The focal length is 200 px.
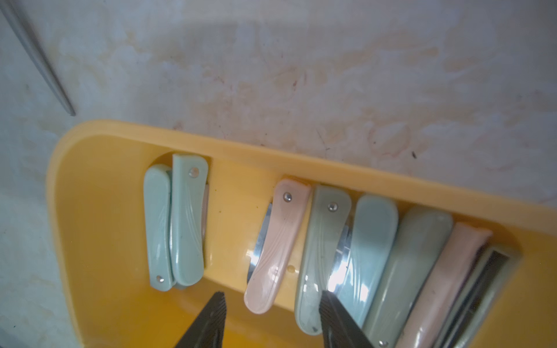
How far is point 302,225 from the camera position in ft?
0.429

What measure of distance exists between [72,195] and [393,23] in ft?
0.585

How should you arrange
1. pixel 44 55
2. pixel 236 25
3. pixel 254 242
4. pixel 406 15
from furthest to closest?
pixel 44 55 → pixel 254 242 → pixel 236 25 → pixel 406 15

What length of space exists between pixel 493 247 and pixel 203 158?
0.539ft

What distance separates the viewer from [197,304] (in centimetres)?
16.8

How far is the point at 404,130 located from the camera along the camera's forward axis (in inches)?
4.15

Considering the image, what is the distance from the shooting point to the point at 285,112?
12.3 centimetres

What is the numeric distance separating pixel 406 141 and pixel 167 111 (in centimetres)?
16.3

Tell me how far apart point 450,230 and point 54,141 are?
33.2 centimetres

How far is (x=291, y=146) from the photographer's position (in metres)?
0.126

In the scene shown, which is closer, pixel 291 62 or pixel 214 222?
pixel 291 62

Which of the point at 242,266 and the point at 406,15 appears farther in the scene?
the point at 242,266

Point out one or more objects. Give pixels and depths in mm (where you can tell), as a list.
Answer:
- pink plastic-handled folding fruit knife (276, 240): 128 mm
- shallow yellow plastic storage box (301, 161)

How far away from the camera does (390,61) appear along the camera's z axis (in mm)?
101

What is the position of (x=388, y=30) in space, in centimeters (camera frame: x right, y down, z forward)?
(5.7, -7.0, 9.8)

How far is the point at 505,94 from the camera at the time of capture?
0.090 meters

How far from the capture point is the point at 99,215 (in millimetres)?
111

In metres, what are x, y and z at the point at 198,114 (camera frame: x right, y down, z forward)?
(-0.055, -0.045, 0.142)
